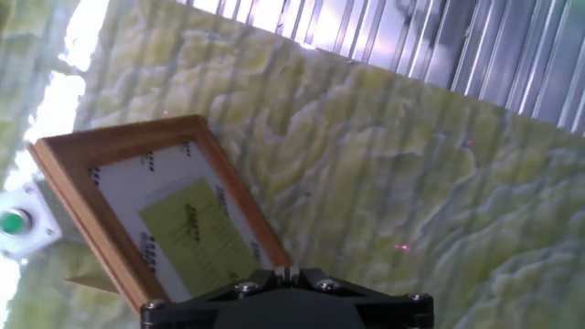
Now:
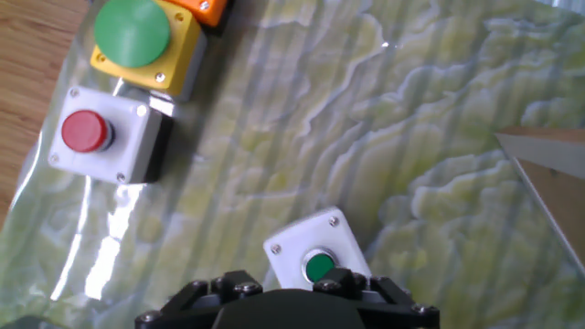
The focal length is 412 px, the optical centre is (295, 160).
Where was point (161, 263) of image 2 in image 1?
out of view
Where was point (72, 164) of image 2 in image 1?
out of view
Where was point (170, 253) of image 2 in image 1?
out of view
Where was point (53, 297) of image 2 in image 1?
out of view
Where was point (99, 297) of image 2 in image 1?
out of view
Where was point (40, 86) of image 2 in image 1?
out of view
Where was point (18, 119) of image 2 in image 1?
out of view
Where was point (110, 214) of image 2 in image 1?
out of view
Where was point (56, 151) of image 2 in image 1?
out of view
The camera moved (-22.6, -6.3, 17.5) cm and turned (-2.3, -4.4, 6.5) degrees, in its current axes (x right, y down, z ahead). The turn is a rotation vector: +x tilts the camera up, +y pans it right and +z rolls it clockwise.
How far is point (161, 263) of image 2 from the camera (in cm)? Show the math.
Same point in image 1: out of view, so can't triangulate
Estimated depth ≈ 40.6 cm
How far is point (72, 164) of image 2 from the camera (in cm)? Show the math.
Same point in image 1: out of view, so can't triangulate
Estimated depth ≈ 33.4 cm
